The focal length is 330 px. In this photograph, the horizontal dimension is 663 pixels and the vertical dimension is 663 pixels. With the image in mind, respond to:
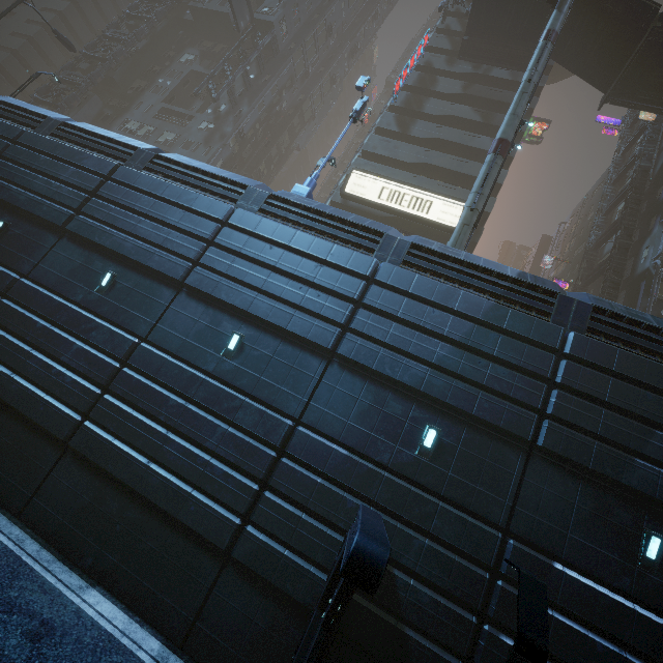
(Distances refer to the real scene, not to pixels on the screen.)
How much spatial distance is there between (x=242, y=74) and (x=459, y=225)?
34426mm

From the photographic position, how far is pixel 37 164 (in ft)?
47.8

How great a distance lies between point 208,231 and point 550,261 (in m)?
47.1

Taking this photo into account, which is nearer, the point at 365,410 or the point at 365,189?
the point at 365,410

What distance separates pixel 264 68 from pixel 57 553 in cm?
4637

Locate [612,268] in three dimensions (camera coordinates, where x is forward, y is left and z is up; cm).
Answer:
(2417, -2051, 457)

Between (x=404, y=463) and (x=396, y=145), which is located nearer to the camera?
(x=404, y=463)

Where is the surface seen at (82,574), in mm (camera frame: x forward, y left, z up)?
(8789, 6606, -6441)

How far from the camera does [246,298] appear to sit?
36.5 feet

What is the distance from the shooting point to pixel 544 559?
7832 millimetres

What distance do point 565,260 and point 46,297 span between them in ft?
145

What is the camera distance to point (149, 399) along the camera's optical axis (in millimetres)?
10172

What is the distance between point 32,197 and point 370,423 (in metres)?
16.5

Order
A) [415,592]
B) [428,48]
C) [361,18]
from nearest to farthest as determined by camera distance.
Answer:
[415,592], [428,48], [361,18]

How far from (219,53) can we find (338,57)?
17116 millimetres

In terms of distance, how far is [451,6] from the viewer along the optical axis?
34875 mm

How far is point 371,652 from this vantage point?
7.54m

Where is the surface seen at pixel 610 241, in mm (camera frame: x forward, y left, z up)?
(28516, -24016, 7708)

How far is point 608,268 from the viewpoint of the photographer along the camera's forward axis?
79.4 feet

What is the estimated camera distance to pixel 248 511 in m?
8.87

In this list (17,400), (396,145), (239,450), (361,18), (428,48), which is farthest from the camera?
(361,18)

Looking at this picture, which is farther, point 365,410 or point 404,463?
point 365,410

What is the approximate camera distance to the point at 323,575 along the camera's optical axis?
26.8 feet
